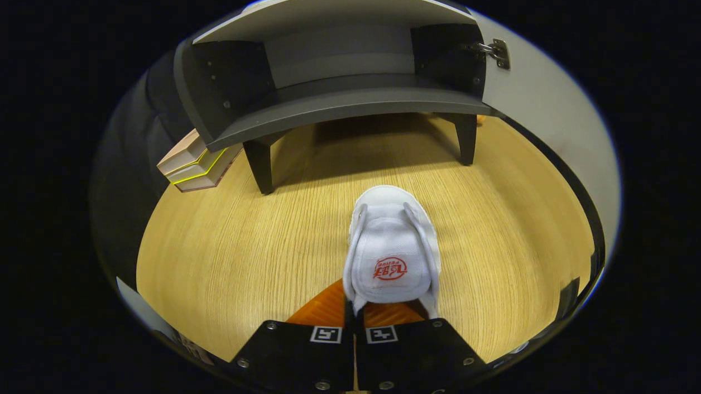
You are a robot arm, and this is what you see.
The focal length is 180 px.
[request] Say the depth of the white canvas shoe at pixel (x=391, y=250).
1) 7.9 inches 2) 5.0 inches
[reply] 2)
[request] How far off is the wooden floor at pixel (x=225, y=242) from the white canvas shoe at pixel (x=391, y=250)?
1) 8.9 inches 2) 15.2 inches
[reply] 1)
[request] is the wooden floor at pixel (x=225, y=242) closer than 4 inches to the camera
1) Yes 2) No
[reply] 2)
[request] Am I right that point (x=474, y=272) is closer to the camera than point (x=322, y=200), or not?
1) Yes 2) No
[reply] 1)
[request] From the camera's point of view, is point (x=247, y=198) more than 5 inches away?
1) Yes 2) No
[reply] 1)
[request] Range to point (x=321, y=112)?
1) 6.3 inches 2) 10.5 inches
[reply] 1)
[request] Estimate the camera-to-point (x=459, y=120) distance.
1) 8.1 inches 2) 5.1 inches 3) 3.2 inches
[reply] 1)
